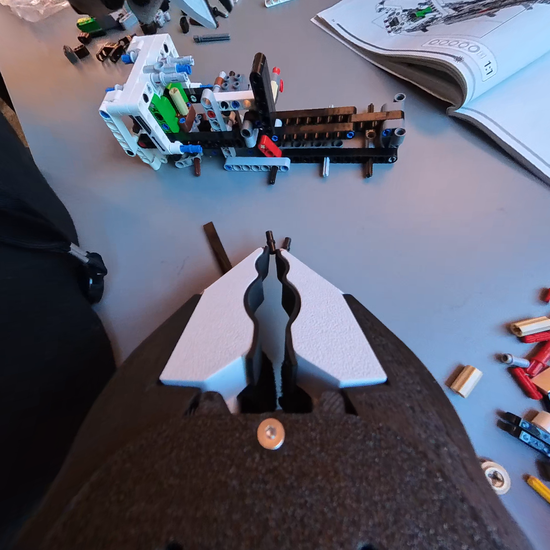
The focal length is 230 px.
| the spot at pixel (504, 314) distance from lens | 13.4 cm |
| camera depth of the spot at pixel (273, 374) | 14.3 cm |
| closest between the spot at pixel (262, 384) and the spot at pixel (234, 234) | The spot at pixel (262, 384) |
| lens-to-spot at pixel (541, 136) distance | 16.0 cm |
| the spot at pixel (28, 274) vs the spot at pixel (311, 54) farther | The spot at pixel (311, 54) |
